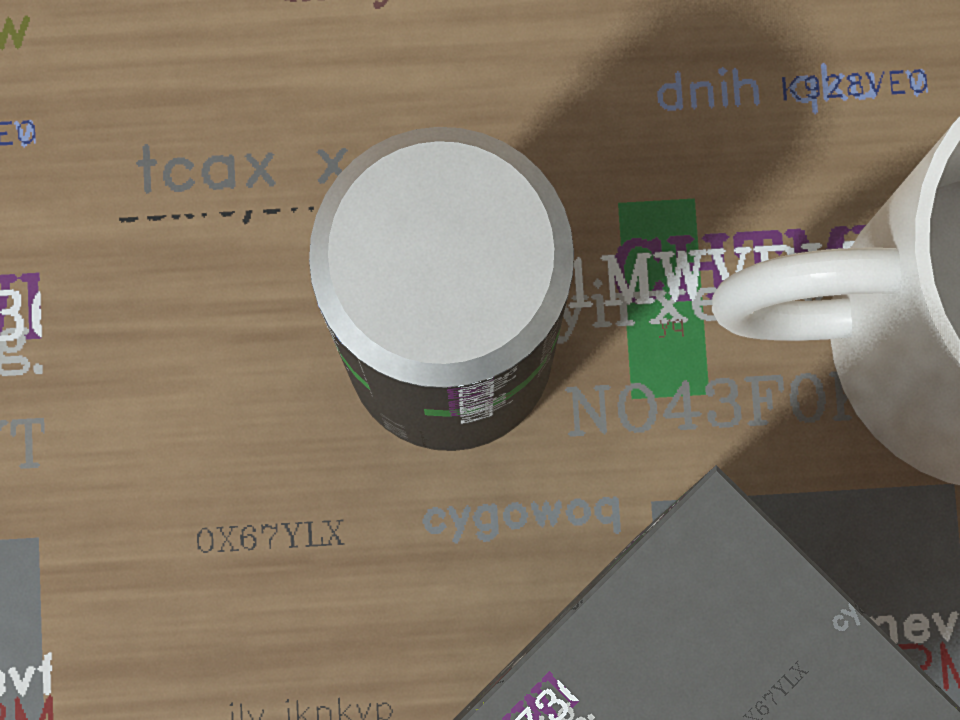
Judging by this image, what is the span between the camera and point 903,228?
47.5 centimetres

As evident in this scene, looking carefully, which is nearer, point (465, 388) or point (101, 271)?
point (465, 388)

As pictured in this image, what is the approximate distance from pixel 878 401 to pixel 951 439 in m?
0.031

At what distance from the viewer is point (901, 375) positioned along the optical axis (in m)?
0.505

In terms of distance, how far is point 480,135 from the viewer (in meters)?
0.445

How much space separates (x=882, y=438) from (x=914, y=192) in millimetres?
108

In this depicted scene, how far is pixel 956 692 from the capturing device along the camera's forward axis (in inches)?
21.98

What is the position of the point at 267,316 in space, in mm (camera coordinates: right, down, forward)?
(-55, -11, 572)

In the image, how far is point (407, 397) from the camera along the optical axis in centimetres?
46.3

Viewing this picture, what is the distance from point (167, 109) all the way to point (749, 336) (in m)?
0.165

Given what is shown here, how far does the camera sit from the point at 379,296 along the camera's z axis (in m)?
0.437

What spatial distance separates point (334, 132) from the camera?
1.900ft

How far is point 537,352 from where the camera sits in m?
0.450

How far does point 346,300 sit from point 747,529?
0.353ft

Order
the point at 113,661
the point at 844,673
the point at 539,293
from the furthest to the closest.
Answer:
the point at 113,661 → the point at 539,293 → the point at 844,673

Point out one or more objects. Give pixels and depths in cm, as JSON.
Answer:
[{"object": "can", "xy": [443, 283], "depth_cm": 43.7}]

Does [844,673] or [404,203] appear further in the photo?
[404,203]

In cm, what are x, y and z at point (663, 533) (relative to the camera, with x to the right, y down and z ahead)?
(3.0, 2.9, 36.6)
